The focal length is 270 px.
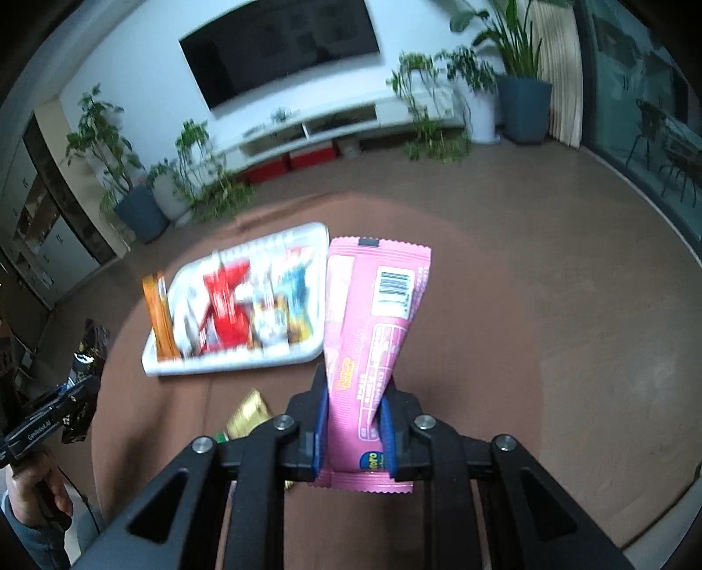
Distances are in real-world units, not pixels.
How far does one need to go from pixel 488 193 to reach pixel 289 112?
1.57 meters

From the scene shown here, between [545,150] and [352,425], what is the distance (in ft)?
7.42

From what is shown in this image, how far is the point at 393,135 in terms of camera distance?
174.0 cm

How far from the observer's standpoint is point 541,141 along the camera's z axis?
1.40 meters

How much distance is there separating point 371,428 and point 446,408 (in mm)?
131

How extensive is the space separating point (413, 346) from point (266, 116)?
219.1cm

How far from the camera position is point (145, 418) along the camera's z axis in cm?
24.5

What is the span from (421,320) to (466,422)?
4.02 inches

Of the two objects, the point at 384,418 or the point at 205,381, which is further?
the point at 205,381

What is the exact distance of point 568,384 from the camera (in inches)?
21.55

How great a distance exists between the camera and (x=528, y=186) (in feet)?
3.71

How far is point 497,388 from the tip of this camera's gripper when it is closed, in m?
0.13

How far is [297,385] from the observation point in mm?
233

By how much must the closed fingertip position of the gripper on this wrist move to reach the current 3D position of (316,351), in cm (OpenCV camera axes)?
(-3.3, 0.5, 10.7)

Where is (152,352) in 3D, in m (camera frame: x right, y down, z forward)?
(-0.266, 0.064, 0.281)

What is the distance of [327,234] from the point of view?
35.9cm

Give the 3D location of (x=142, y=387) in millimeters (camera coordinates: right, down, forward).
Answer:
(-298, 118, 281)

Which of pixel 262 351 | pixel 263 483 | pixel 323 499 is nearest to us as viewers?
pixel 263 483

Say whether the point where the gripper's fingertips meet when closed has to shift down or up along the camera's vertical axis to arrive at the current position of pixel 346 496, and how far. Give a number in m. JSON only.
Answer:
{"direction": "down", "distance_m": 0.106}

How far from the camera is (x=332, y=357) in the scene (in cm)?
8.6

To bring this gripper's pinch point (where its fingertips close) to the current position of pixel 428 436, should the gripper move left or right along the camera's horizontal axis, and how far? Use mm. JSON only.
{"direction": "right", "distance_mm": 19}

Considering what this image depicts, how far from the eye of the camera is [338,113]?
63.29 inches

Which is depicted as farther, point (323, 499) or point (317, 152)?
point (317, 152)

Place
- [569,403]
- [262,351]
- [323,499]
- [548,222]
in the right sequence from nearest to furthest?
[323,499] → [262,351] → [569,403] → [548,222]

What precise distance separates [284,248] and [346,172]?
149.9 cm

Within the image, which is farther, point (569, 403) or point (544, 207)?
point (544, 207)

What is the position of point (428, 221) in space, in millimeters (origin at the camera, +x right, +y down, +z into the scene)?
(101, -110, 335)
